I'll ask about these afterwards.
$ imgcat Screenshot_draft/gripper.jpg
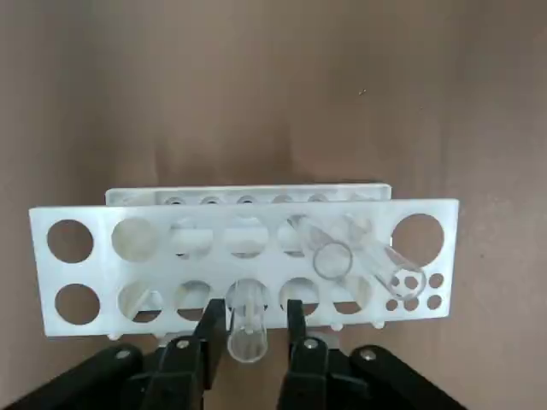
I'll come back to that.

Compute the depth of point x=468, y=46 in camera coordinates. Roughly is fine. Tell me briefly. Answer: 25 cm from the camera.
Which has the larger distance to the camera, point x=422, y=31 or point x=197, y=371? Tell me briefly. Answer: Point x=422, y=31 is the more distant one.
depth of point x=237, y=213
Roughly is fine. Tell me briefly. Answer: Maybe 17 cm.
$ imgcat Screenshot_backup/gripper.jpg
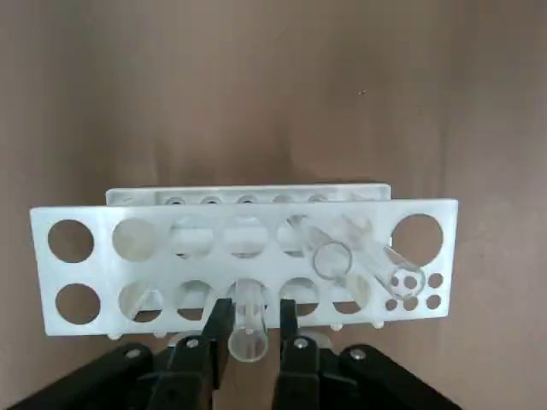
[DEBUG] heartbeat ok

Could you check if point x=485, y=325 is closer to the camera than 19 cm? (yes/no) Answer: no
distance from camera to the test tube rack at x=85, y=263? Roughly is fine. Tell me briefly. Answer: Close to 17 cm.
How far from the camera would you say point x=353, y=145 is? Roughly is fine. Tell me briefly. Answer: Roughly 26 cm from the viewpoint.
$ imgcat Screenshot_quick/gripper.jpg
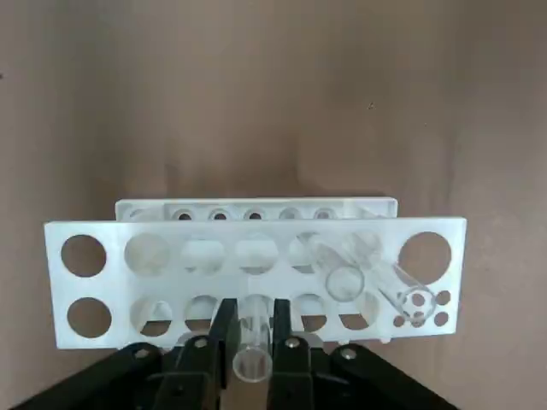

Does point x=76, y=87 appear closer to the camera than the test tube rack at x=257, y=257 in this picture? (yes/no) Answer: no
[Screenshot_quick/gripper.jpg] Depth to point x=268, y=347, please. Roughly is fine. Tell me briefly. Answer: 15 cm or so.
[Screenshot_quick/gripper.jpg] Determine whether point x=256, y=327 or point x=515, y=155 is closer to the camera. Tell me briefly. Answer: Looks like point x=256, y=327.
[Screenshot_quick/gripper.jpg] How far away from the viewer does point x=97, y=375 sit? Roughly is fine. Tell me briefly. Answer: Somewhere near 9 cm.
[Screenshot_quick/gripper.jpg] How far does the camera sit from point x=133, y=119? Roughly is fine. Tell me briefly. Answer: I'd say 24 cm.
